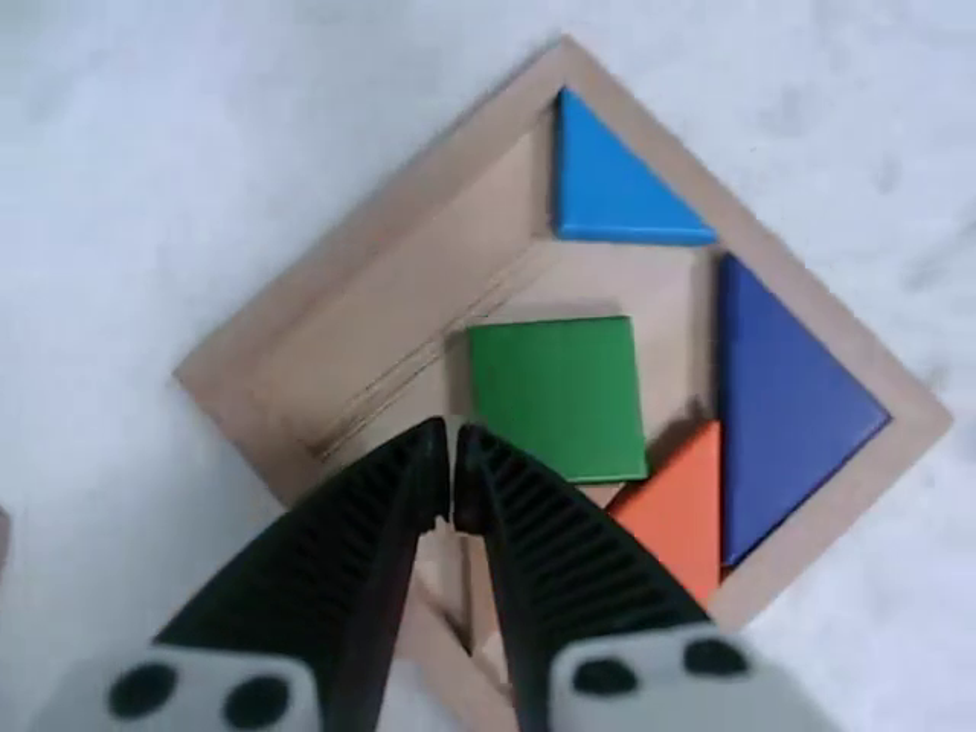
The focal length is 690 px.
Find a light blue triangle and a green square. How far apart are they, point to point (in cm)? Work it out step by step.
Light blue triangle: at (612, 174), depth ≈ 16.7 cm
Green square: at (554, 392), depth ≈ 15.7 cm
Offset in the image plane ≈ 5.5 cm
Depth offset = 16.7 - 15.7 = 1.0 cm
Straight-line distance = sqrt(offset in the image plane^2 + depth offset^2) = sqrt(5.5^2 + 1.0^2) = 5.6 cm
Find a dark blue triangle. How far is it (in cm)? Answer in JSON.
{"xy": [778, 406], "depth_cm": 15.6}
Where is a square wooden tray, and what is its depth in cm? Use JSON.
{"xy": [351, 258], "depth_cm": 17.2}
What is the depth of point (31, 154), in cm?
18.0
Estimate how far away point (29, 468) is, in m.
0.164
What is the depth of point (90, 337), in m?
0.170
